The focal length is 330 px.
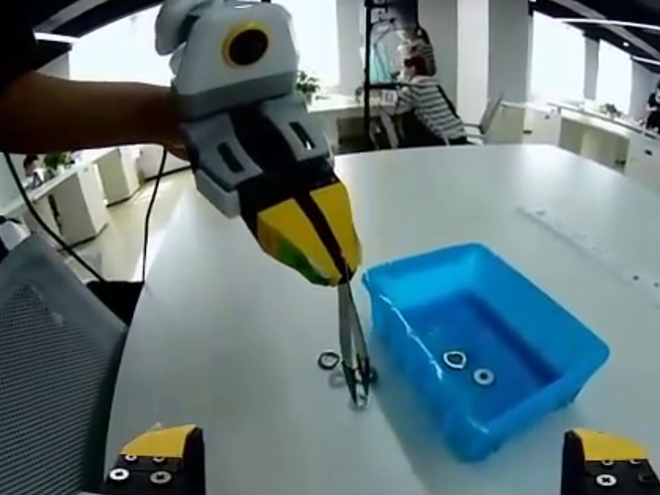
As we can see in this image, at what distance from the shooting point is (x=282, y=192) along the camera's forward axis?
164 millimetres

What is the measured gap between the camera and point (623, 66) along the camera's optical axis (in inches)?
136.22

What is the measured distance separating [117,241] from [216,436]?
9.829 feet

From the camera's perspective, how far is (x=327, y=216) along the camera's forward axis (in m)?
0.163

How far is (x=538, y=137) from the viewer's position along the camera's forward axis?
2738mm

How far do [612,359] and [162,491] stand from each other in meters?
0.323

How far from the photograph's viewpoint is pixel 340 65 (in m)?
3.605

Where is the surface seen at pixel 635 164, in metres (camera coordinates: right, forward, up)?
(2.151, 1.596, 0.708)

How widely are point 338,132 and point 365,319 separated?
291.9 centimetres

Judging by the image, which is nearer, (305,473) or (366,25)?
(305,473)

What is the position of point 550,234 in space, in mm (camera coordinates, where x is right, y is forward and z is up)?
(312, 400, 26)

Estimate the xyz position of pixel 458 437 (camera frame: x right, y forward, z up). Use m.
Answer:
(0.072, 0.161, -0.111)

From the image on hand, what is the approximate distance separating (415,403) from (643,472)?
174 mm

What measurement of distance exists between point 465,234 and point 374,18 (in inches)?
73.94

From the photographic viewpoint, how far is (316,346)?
271 millimetres

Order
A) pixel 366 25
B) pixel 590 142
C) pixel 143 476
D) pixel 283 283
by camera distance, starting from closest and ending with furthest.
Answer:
pixel 143 476
pixel 283 283
pixel 366 25
pixel 590 142

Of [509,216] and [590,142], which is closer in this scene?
[509,216]

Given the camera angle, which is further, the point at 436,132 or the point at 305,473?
the point at 436,132

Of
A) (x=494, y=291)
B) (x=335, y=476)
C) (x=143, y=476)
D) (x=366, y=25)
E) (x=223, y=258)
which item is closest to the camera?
(x=143, y=476)

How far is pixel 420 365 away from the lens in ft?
0.642

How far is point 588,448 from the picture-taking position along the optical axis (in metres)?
0.065

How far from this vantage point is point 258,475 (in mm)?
172

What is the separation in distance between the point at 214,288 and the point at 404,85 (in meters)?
1.892
